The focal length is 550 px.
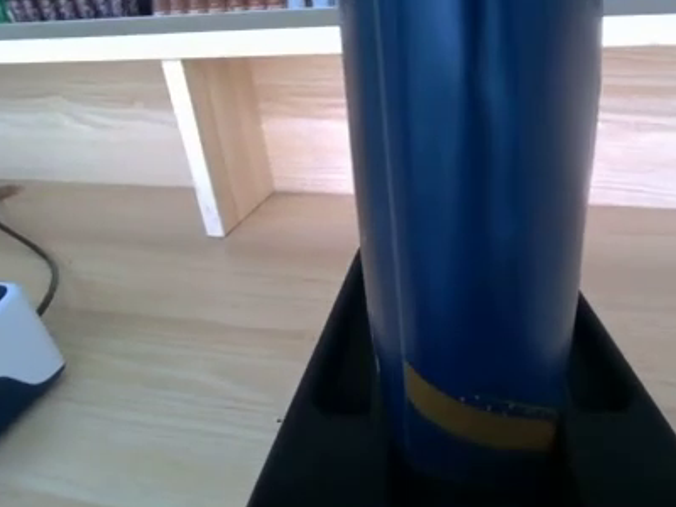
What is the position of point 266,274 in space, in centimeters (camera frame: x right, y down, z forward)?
(-5.6, 1.8, 45.3)

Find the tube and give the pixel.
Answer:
(468, 200)

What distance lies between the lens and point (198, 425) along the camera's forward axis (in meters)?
0.32

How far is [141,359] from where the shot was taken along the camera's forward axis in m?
0.38

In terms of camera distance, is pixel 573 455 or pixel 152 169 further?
pixel 152 169

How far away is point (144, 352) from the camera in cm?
38.5

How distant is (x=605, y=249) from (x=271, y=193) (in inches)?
13.25

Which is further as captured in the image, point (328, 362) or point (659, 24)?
point (659, 24)

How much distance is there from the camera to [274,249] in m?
0.49

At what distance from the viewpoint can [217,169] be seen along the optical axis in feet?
1.67

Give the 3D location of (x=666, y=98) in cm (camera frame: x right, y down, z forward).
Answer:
(25.7, -12.2, 40.5)

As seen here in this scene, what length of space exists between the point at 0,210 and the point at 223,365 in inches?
16.67

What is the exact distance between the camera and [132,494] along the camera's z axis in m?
0.28

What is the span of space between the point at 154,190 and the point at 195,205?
7.8 cm

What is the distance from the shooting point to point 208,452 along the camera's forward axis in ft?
0.98

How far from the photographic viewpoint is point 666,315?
1.099 feet

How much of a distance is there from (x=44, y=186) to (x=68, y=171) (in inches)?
1.30

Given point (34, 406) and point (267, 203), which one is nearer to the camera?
point (34, 406)
